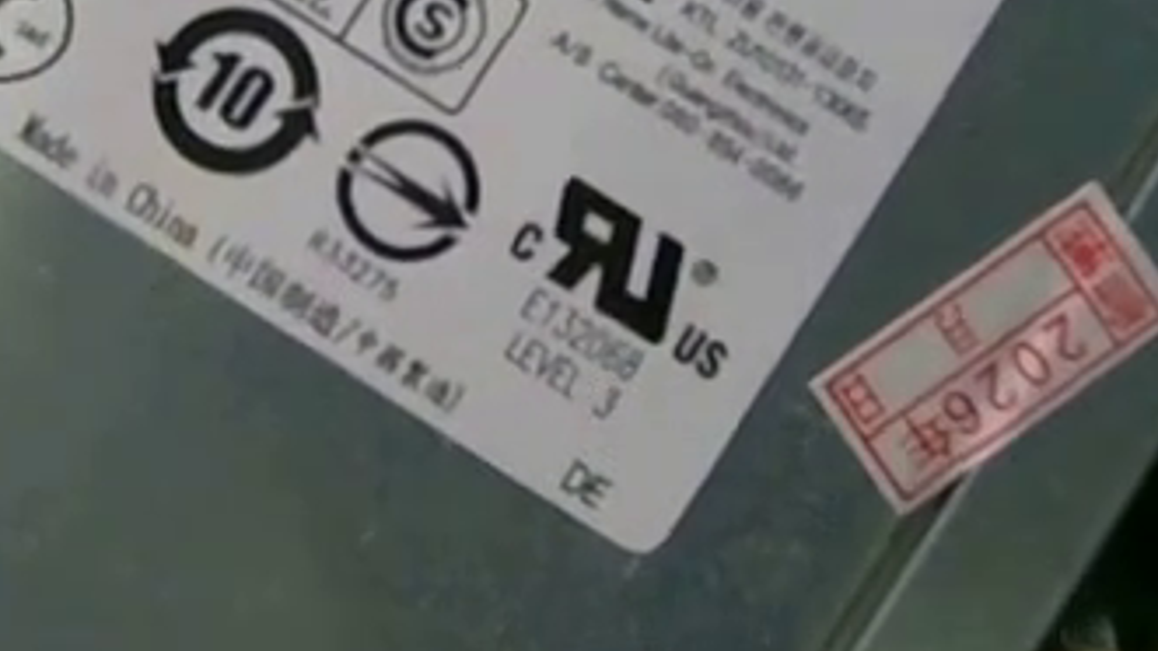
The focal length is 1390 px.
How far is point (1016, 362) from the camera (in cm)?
5.8
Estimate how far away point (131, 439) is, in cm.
5.7
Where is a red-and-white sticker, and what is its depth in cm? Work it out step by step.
Location: (1068, 299)
Endpoints: (858, 451), (1139, 249)
Apparent size = sqrt((1139 - 858)^2 + (451 - 249)^2) = 346 px
Real size: about 1.5 cm
Depth = focal length * real size / apparent size = 1390 * 1.5 / 346 = 6.0 cm
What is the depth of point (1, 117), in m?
0.058
